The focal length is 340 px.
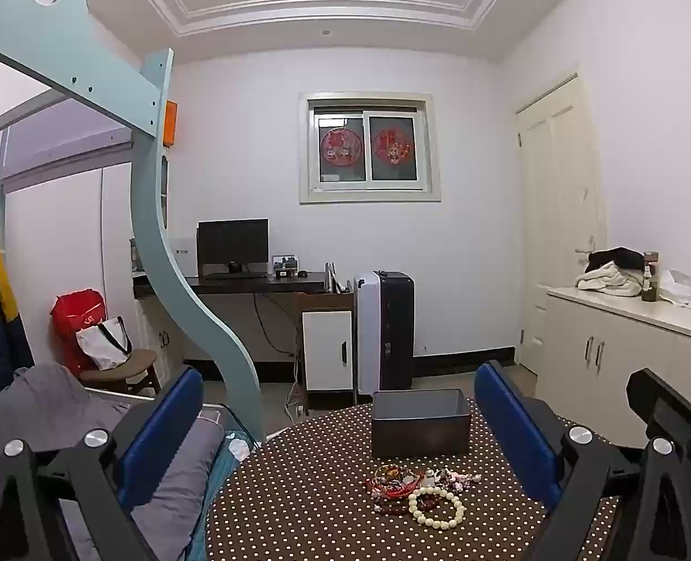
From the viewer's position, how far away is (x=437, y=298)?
242.5 centimetres

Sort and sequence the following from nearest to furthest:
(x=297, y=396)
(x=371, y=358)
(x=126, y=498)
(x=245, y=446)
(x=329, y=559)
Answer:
(x=126, y=498) < (x=329, y=559) < (x=245, y=446) < (x=371, y=358) < (x=297, y=396)

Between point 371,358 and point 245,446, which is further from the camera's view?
point 371,358

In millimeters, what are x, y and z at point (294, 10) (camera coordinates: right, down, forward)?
(-342, -1834, 1758)

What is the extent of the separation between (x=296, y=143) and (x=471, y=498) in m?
2.36

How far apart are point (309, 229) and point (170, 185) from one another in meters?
1.11

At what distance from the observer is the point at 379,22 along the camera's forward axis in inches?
73.56

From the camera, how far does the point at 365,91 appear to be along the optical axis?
88.68 inches

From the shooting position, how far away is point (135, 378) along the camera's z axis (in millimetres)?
1448

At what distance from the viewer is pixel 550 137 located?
1826 millimetres

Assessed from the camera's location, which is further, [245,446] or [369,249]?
[369,249]

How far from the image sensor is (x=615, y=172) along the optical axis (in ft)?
4.18

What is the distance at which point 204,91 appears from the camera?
2.17 m

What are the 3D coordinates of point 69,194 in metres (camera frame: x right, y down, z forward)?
(-1.502, -0.457, 1.358)

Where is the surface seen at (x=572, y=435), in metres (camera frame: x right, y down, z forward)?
(0.056, 0.039, 0.064)

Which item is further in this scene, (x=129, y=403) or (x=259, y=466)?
(x=129, y=403)

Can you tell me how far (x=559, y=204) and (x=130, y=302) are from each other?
9.014ft

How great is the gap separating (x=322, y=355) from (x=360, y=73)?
2.03 meters

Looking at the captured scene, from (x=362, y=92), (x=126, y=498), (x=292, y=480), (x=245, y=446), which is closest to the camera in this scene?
(x=126, y=498)

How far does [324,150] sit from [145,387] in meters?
1.99

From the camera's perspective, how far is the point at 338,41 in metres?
2.12

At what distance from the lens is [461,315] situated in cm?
244.7

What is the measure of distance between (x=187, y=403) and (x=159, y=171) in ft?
3.20
